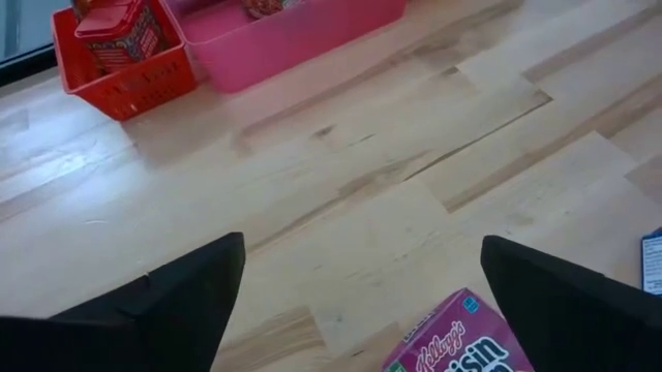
If the end effector travels 20 mm straight along where it's pointed, does it stop short of the purple Raisin Bran box located at (462, 342)? Answer yes or no.
yes

The purple Raisin Bran box located at (462, 342) sideways from the fingers: how far? Roughly is fine.
59 mm right

Where is the purple Raisin Bran box located at (462, 342) vertically relative to where my hand is pointing, in the wrist camera image? Roughly is fine.
84 mm down

